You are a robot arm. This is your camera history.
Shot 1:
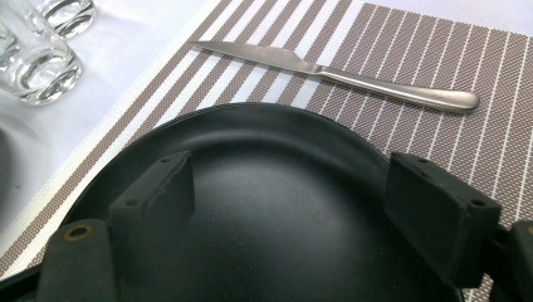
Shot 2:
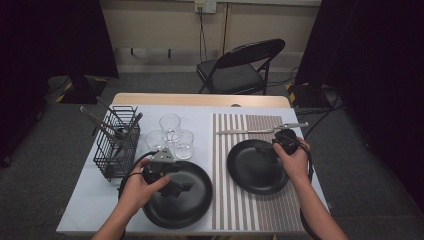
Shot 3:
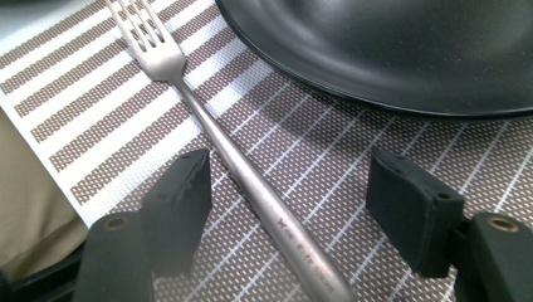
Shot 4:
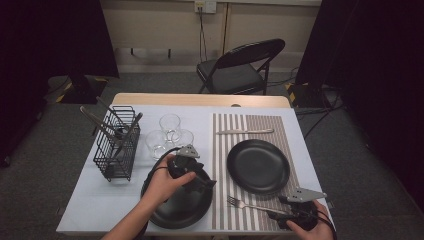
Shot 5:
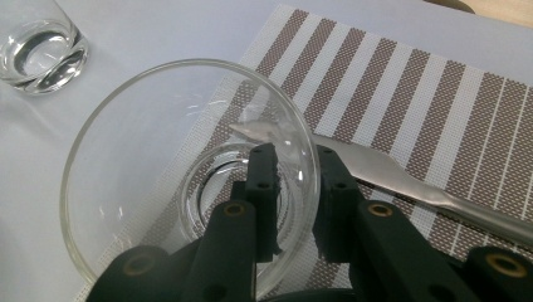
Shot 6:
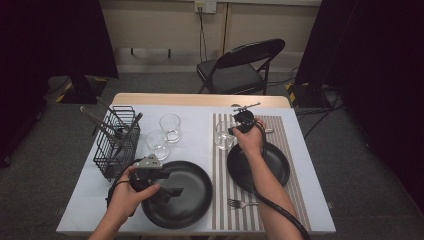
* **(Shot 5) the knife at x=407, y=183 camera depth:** 150 millimeters
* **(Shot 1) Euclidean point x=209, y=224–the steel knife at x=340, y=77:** 142 millimeters
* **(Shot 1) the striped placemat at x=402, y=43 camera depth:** 220 millimeters
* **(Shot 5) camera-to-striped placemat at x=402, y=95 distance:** 173 millimeters
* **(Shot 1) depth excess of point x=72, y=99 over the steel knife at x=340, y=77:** 37 millimeters
